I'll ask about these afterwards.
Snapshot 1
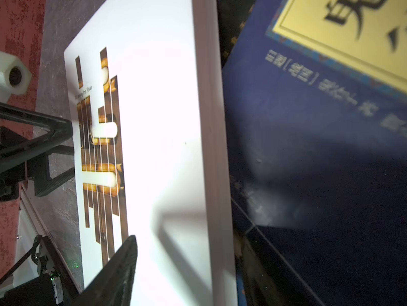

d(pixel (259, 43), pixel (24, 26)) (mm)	543
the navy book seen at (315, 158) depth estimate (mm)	76
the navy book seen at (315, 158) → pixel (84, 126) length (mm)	191
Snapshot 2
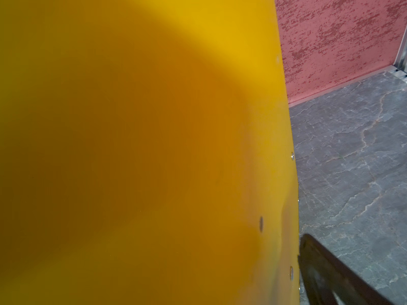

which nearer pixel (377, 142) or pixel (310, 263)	pixel (310, 263)
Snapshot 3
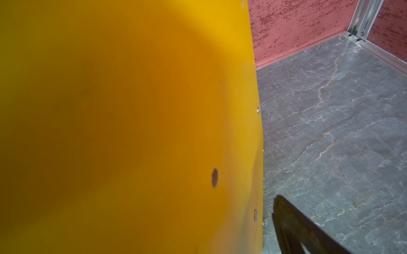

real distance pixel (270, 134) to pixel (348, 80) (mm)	208
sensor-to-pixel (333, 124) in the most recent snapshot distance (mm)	290
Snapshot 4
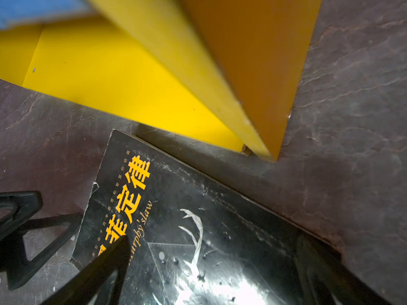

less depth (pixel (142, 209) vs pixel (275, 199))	pixel (275, 199)
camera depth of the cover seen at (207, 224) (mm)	131
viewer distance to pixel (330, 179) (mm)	115
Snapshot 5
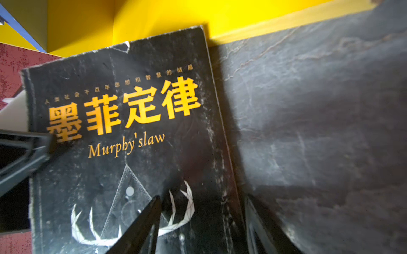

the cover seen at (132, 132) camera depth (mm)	109
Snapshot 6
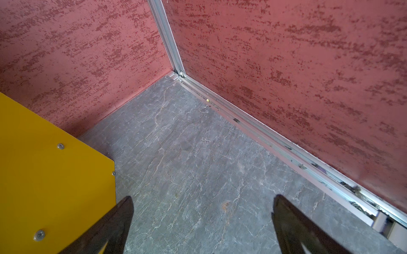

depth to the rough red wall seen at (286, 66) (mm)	251
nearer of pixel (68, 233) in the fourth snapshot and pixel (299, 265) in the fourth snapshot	pixel (299, 265) in the fourth snapshot
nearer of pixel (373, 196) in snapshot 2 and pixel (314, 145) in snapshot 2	pixel (373, 196) in snapshot 2
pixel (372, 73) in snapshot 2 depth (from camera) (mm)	418
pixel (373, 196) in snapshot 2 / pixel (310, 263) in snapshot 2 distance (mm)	301
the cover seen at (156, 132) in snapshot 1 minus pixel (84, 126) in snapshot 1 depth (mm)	-66
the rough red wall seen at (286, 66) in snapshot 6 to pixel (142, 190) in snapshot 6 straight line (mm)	370
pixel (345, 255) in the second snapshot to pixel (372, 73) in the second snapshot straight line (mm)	440
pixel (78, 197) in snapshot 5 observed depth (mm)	105
